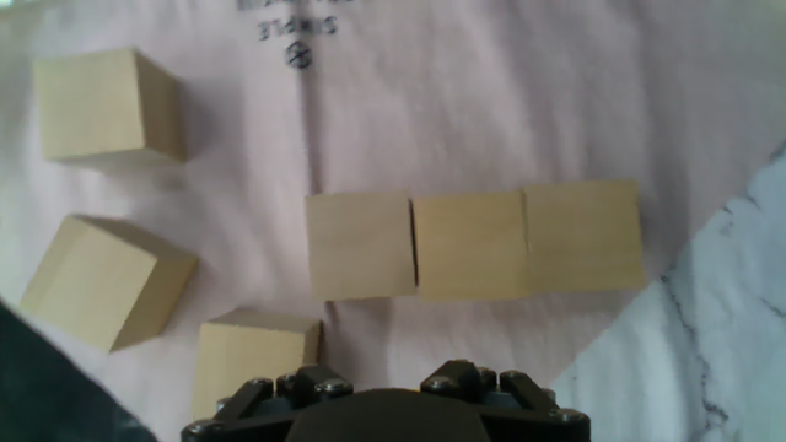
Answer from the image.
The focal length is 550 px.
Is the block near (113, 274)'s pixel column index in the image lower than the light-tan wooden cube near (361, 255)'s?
yes
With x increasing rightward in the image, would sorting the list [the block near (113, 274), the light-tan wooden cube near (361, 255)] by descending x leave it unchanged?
no
